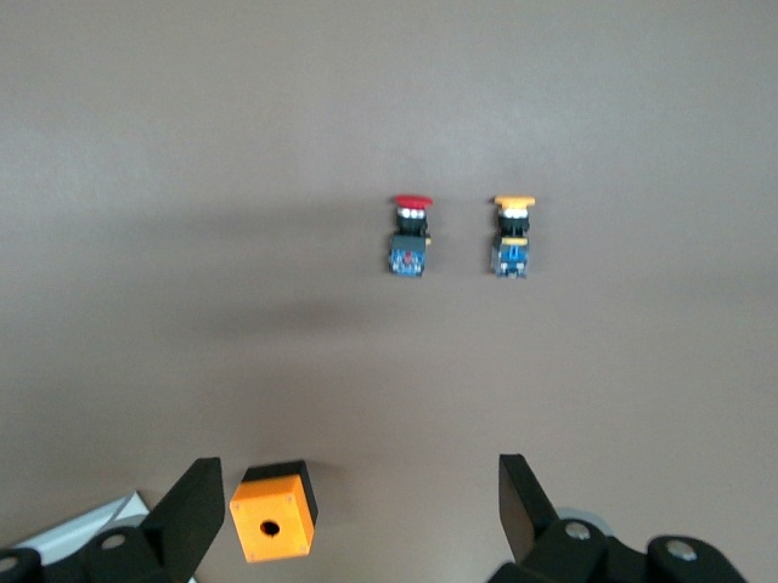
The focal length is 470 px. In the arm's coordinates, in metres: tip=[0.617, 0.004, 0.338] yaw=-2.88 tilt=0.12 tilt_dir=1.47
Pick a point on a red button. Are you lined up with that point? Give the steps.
Red button: at (411, 232)
Going straight down, the gripper lands at: (391, 276)
Error right in the picture ≈ 0.020 m
Error up in the picture ≈ 0.048 m
Picture right, in the arm's axes = (cos(yaw), sin(yaw)) = (cos(-2.88), sin(-2.88)) = (-0.966, -0.259)
Picture up, in the arm's axes = (-sin(yaw), cos(yaw)) = (0.259, -0.966)
Move = error right × picture right + error up × picture up = 0.020 × (-0.966, -0.259) + 0.048 × (0.259, -0.966) = (-0.007, -0.052) m
Target = tip + move = (0.617, 0.004) + (-0.007, -0.052) = (0.610, -0.048) m
Distance to move = √((-0.007)² + (-0.052)²) = 0.052 m
Lined up (within 0.02 m)? 0.052 ≥ 0.02, so no
